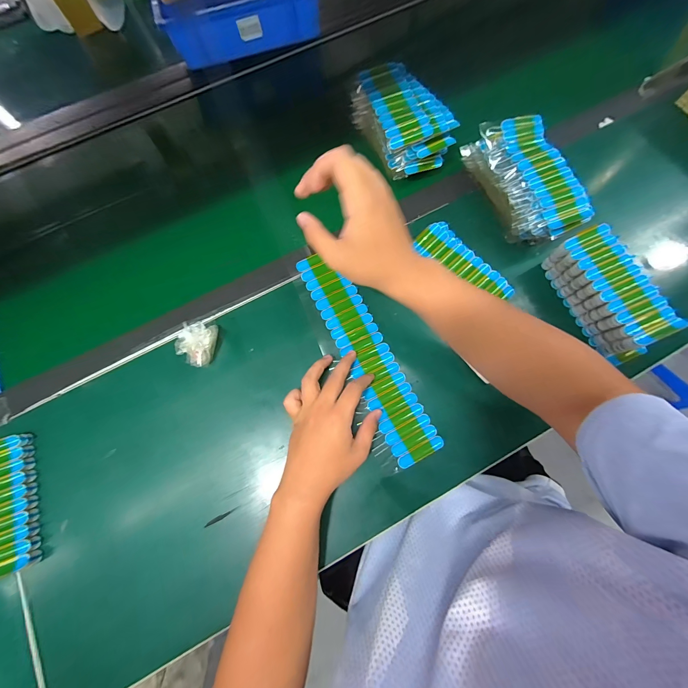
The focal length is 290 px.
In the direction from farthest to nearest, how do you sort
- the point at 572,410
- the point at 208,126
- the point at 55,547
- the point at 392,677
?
the point at 208,126
the point at 55,547
the point at 572,410
the point at 392,677

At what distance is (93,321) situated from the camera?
0.509 m

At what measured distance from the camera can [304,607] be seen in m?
0.304

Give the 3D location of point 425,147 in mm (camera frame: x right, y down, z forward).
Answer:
(119, -285, 427)

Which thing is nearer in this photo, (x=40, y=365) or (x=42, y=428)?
(x=42, y=428)

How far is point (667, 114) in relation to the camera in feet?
1.703

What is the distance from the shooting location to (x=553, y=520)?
0.269m

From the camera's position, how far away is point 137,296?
1.926ft

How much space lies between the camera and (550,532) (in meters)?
0.260

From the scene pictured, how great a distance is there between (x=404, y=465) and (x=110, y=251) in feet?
2.092

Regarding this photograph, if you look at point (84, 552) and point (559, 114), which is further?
point (559, 114)

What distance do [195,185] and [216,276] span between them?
21.0cm

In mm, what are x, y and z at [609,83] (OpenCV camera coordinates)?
(785, -771, 871)

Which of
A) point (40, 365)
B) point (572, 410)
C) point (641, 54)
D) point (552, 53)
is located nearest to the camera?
point (572, 410)

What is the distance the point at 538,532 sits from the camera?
271 millimetres

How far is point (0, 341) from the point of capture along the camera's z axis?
41.6 cm

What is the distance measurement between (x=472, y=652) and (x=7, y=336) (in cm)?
65.7

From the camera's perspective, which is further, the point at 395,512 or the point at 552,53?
the point at 552,53

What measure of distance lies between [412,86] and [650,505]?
1.841 ft

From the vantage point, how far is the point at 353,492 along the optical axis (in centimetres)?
36.2

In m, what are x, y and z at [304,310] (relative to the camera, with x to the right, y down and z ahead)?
(-0.056, -0.047, 0.417)

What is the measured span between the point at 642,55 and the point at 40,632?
1616 millimetres

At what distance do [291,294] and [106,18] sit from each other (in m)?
0.564
